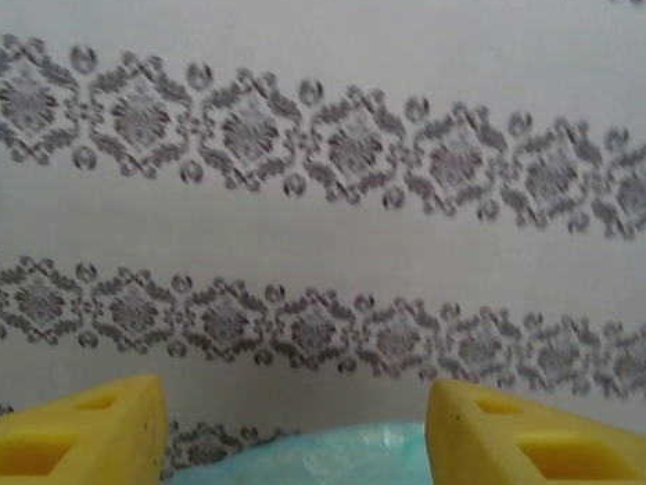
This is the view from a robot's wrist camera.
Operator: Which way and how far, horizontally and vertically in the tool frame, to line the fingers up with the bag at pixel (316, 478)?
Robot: right: 0.7 centimetres and down: 8.7 centimetres
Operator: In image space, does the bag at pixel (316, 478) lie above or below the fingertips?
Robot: below
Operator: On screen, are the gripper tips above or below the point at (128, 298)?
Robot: below
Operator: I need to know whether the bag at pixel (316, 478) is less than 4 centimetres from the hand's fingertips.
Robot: nope
